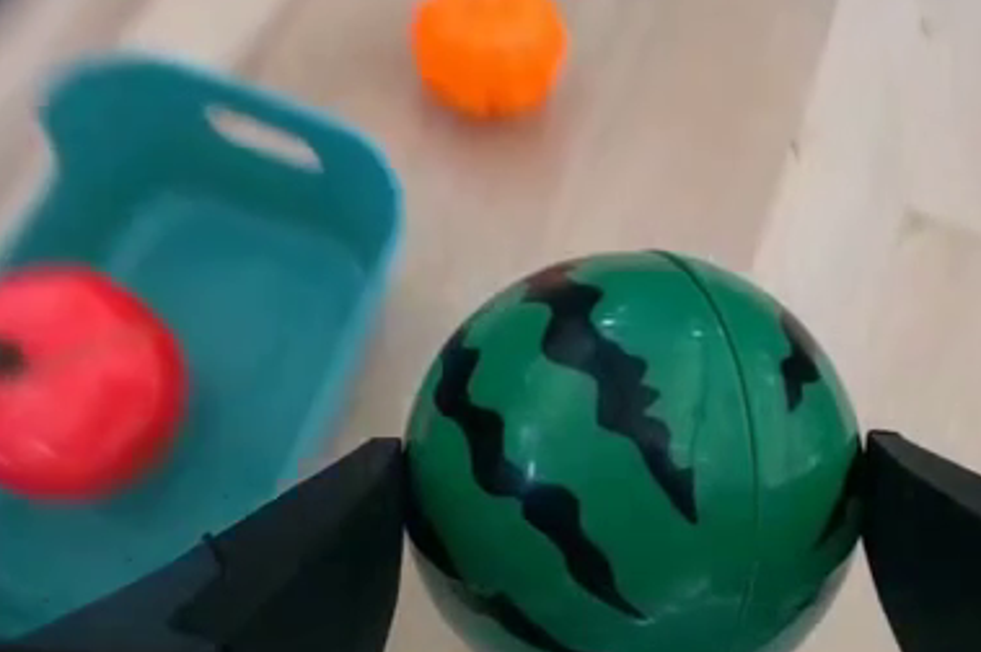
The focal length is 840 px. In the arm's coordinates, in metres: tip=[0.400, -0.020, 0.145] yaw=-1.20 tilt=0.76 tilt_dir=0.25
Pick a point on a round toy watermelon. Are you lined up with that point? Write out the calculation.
Round toy watermelon: at (635, 443)
Going straight down, the gripper lands at: (631, 470)
Gap right in the picture ≈ -0.005 m
Gap up in the picture ≈ -0.001 m
Picture right, in the arm's axes = (cos(yaw), sin(yaw)) = (cos(-1.20), sin(-1.20)) = (0.362, -0.932)
Picture up, in the arm's axes = (-sin(yaw), cos(yaw)) = (0.932, 0.362)
Move = gap right * picture right + gap up * picture up = -0.005 * (0.362, -0.932) + (-0.001) * (0.932, 0.362) = (-0.003, 0.004) m
New position = tip + move = (0.400, -0.020) + (-0.003, 0.004) = (0.397, -0.016) m
Distance to move = sqrt((-0.003)^2 + 0.004^2) = 0.005 m
Lined up (within 0.02 m)? 0.005 < 0.02, so yes
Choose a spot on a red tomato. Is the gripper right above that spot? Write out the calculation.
Red tomato: at (55, 384)
Going straight down, the gripper lands at: (631, 470)
Gap right in the picture ≈ -0.116 m
Gap up in the picture ≈ 0.038 m
Picture right, in the arm's axes = (cos(yaw), sin(yaw)) = (cos(-1.20), sin(-1.20)) = (0.362, -0.932)
Picture up, in the arm's axes = (-sin(yaw), cos(yaw)) = (0.932, 0.362)
Move = gap right * picture right + gap up * picture up = -0.116 * (0.362, -0.932) + 0.038 * (0.932, 0.362) = (-0.007, 0.122) m
New position = tip + move = (0.400, -0.020) + (-0.007, 0.122) = (0.393, 0.102) m
Distance to move = sqrt((-0.007)^2 + 0.122^2) = 0.122 m
Lined up (within 0.02 m)? 0.122 >= 0.02, so no
